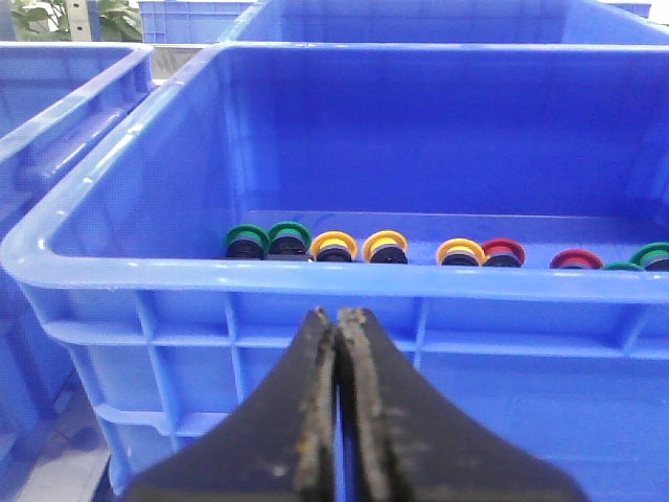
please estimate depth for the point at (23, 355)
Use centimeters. I'd estimate 26.8 cm.
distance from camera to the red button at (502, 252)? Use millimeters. Approximately 407 mm.
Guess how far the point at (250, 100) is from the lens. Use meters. About 0.450 m.
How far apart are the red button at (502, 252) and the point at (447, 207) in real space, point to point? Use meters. Straight line: 0.108 m.
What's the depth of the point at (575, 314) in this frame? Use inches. It's roughly 7.0 in from the lens.
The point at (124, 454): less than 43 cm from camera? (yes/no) yes
